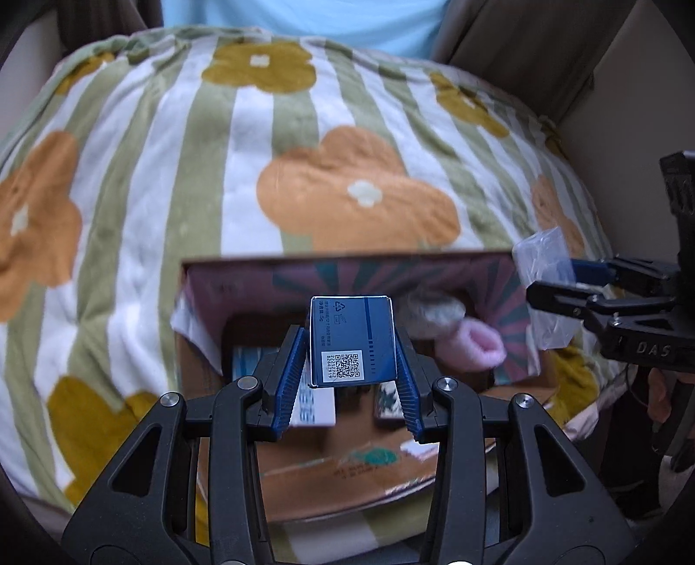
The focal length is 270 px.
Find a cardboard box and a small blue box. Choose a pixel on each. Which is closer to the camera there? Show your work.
Cardboard box: pixel (348, 466), depth ~ 16.7 cm
Small blue box: pixel (351, 330), depth ~ 10.4 cm
Depths: 10.4 < 16.7
Closer: small blue box
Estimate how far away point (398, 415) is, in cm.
22.4
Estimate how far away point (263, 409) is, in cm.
6.9
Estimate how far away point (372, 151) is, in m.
0.40
